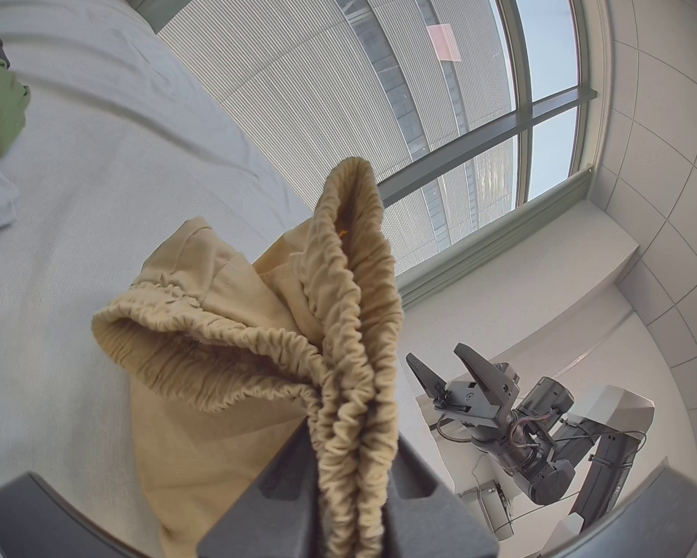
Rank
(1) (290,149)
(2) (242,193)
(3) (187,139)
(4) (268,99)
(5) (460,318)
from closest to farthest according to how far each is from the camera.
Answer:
(3) (187,139) → (2) (242,193) → (4) (268,99) → (1) (290,149) → (5) (460,318)

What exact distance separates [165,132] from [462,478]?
3106 millimetres

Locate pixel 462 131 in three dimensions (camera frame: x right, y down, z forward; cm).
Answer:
(74.5, -97.4, 128.9)

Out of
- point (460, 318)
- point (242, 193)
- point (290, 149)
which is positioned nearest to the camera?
point (242, 193)

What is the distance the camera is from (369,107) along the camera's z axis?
1.045 metres

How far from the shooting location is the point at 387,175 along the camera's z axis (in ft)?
4.552

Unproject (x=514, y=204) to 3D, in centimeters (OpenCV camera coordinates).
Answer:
(152.7, -70.2, 181.6)

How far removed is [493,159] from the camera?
4.633ft

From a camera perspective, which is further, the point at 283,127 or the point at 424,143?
the point at 424,143

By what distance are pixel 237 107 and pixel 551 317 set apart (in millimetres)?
2579

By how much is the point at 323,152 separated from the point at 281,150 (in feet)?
0.738

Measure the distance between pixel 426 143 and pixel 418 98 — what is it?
0.293m

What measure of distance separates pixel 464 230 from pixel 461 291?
55.3 cm

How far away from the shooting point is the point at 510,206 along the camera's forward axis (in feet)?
5.917

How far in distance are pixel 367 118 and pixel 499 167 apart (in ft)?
3.671

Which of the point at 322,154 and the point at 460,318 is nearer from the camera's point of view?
the point at 322,154

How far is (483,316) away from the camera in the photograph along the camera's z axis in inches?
71.48

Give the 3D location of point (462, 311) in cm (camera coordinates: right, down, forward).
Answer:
(101.1, 27.8, 190.5)

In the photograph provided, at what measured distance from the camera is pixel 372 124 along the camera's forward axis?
1120 mm

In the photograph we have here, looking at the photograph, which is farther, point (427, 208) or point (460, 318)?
point (460, 318)

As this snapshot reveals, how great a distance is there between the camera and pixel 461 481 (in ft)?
5.643

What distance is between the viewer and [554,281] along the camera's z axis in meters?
1.663

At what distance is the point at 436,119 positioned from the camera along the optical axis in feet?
3.893
